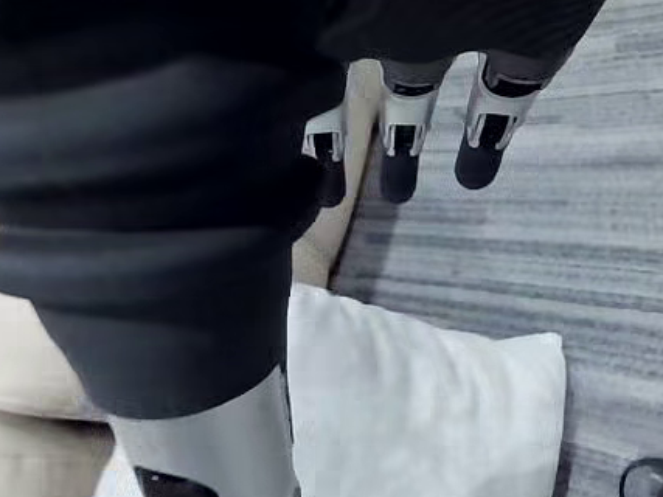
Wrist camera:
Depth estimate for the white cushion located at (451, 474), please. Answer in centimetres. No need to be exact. Around 36cm.
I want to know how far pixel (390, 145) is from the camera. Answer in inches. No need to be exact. Around 7in.
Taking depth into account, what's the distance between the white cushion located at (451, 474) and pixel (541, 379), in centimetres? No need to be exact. Around 15cm.
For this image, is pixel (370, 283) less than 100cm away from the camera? Yes.
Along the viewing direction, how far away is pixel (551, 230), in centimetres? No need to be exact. Around 54cm.
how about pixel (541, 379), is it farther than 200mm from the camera Yes.
